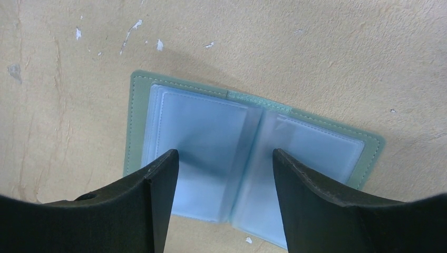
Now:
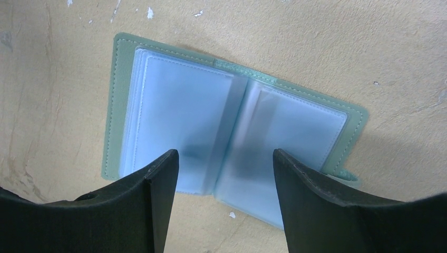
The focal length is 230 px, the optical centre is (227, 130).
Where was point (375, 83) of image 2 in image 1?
[392, 110]
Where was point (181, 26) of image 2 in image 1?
[192, 57]
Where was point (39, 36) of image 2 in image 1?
[48, 68]
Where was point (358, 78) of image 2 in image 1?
[374, 106]
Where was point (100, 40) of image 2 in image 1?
[110, 71]
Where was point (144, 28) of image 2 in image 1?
[154, 60]
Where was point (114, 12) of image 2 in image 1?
[123, 44]
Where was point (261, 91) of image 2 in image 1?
[276, 120]
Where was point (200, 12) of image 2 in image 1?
[211, 43]
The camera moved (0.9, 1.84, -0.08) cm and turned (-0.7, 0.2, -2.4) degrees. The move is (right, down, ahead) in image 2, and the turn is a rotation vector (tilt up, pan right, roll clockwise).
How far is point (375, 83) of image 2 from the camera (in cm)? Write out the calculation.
In image 1: (392, 110)
Lens distortion: small
With the camera's turn undone = (392, 110) rotated by (0.7, -0.2, 2.4) degrees = (392, 114)
Parallax in y = 114 - 83 = 31 px
Pixels from centre = 114 - 130 = -16 px
Depth = (focal length * move down - pixels from centre * move ahead) / parallax = (230 * 1.84 - (-16) * (-0.08)) / 31 = (423.2 - 1.28) / 31 = 421.92 / 31 = 13.6 cm
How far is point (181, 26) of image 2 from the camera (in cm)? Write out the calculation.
In image 1: (192, 57)
Lens distortion: small
With the camera's turn undone = (192, 57) rotated by (0.7, -0.2, 2.4) degrees = (194, 52)
Parallax in y = 52 - 26 = 26 px
Pixels from centre = 52 - 130 = -78 px
Depth = (focal length * move down - pixels from centre * move ahead) / parallax = (230 * 1.84 - (-78) * (-0.08)) / 26 = (423.2 - 6.24) / 26 = 416.96 / 26 = 16.0 cm
